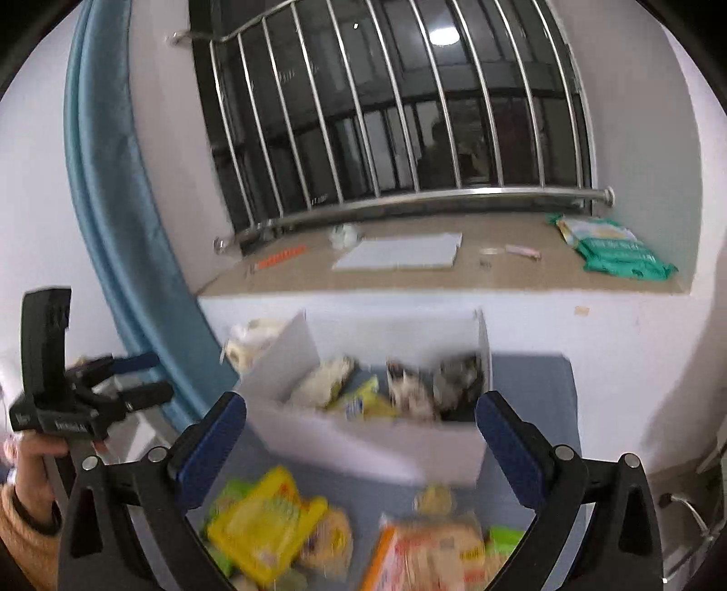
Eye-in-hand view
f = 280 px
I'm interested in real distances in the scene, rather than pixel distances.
The distance separating pixel <128, 286> and pixel <429, 186> is roughly 874 mm.
Pixel <132, 423> has a depth from the camera of 833 mm.
The camera is separated from pixel <326, 250> by 759 mm.
